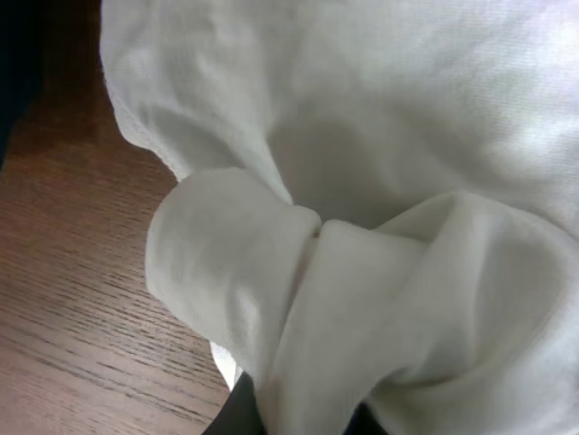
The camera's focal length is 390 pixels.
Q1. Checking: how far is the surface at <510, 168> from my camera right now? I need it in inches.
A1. 3.4 in

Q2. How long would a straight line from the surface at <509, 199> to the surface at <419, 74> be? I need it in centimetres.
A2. 3.6 cm

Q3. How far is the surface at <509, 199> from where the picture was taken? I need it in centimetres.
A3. 9.0 cm

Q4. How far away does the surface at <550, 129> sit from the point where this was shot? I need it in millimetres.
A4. 82 mm

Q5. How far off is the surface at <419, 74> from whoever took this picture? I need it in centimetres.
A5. 8.5 cm

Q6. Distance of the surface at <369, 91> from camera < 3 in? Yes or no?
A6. no

